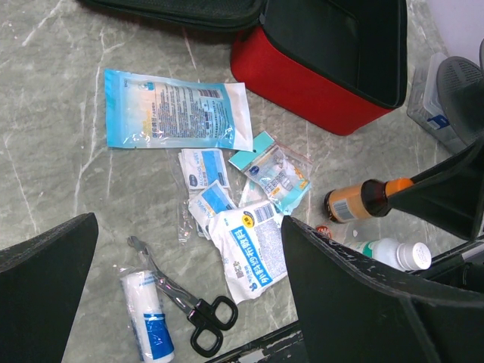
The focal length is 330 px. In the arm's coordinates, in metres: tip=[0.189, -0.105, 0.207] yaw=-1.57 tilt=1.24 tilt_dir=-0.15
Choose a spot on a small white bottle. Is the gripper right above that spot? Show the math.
Small white bottle: at (405, 256)
Where the gripper would land: (117, 258)
Offset right in the picture: about 0.289 m
Offset up in the picture: about 0.007 m
Picture right, in the arm's axes = (cos(yaw), sin(yaw)) = (cos(-1.57), sin(-1.57)) = (0.001, -1.000)
Picture up, in the arm's axes = (-sin(yaw), cos(yaw)) = (1.000, 0.001)
Move = offset right * picture right + offset up * picture up = 0.289 * (0.001, -1.000) + 0.007 * (1.000, 0.001) = (0.007, -0.289) m
New position = tip + move = (0.189, -0.105) + (0.007, -0.289) = (0.196, -0.394) m
Distance to move = sqrt(0.007^2 + (-0.289)^2) = 0.289 m
Lined up (within 0.02 m)? 0.289 >= 0.02, so no
